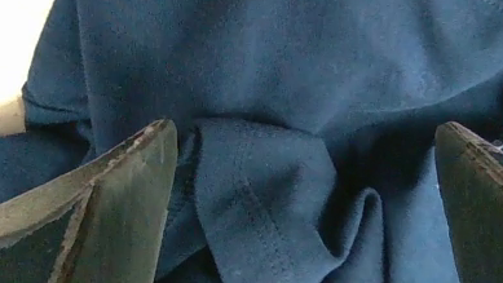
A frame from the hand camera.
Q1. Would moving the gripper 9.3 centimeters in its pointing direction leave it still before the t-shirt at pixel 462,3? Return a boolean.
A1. false

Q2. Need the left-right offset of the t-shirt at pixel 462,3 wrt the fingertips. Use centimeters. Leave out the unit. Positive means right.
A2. 5.2

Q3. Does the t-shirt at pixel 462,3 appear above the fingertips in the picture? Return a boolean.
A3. true

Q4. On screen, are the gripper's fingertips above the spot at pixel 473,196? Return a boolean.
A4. true

